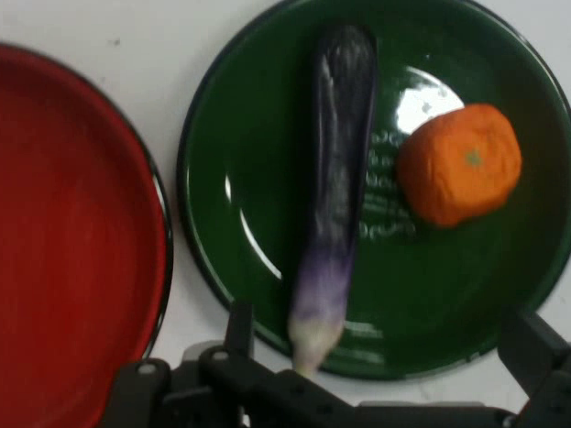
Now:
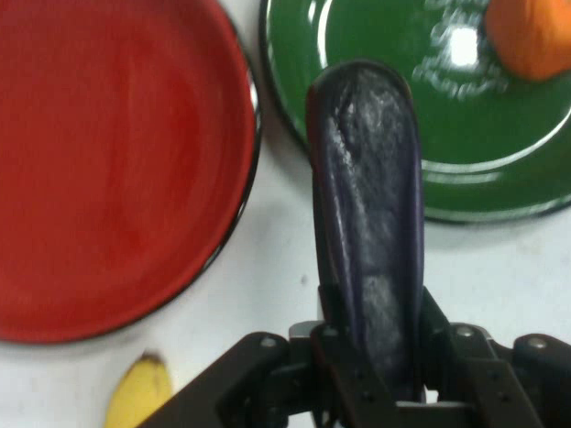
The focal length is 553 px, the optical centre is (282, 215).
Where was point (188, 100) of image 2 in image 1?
[103, 230]
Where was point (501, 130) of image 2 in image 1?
[408, 273]
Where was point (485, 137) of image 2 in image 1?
[393, 279]
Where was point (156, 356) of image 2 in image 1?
out of view
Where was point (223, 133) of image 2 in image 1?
[136, 266]
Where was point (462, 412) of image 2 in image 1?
on the gripper
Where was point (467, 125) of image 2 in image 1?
[376, 266]
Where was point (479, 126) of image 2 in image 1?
[388, 268]
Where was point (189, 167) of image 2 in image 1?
[100, 299]
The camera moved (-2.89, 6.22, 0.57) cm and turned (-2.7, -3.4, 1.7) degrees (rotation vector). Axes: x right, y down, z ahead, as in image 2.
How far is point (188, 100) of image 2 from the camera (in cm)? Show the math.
Same point in image 1: (103, 230)
Lens distortion: small
Corrected for the turn = (103, 230) rotated by (2.7, 3.4, -1.7) degrees = (139, 209)
Shift in y = 209 − 100 = 109 px
Pixels from centre = 209 − 215 = -6 px
Depth = (focal length × move down − pixels from centre × move ahead) / shift = (553 × 6.22 − (-6) × 0.57) / 109 = (3439.66 − (-3.42)) / 109 = 3443.08 / 109 = 31.6 cm
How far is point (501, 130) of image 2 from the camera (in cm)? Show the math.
Same point in image 1: (408, 273)
Lens distortion: small
Corrected for the turn = (408, 273) rotated by (2.7, 3.4, -1.7) degrees = (444, 243)
Shift in y = 243 − 130 = 113 px
Pixels from centre = 243 − 215 = 28 px
Depth = (focal length × move down − pixels from centre × move ahead) / shift = (553 × 6.22 − 28 × 0.57) / 113 = (3439.66 − 15.96) / 113 = 3423.7 / 113 = 30.3 cm
